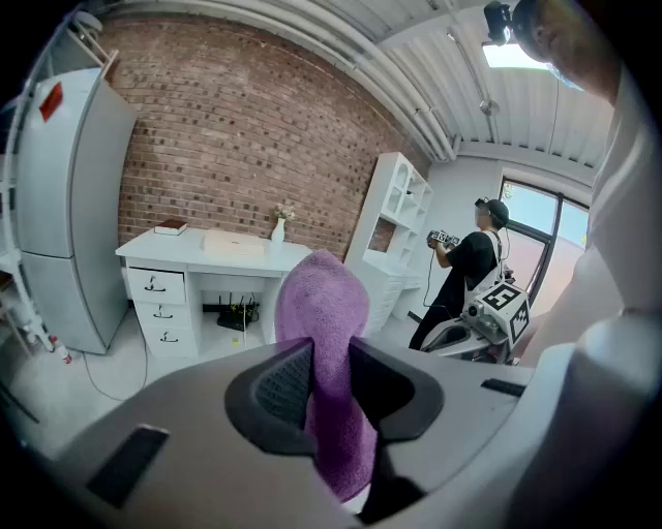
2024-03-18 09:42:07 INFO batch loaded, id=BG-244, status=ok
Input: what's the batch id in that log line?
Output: BG-244
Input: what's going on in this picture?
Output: a gripper is holding up a purple cloth in a room with a white desk, a fridge and a person standing near the window.
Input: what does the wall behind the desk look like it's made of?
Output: reddish-brown bricks
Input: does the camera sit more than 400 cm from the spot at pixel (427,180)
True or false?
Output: False.
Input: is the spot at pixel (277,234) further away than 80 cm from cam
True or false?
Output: True.
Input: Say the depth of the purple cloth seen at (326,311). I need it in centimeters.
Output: About 10.2 cm.
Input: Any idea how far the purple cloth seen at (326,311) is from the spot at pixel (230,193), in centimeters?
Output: About 134.0 cm.
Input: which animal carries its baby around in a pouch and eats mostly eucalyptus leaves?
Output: that's the koala.
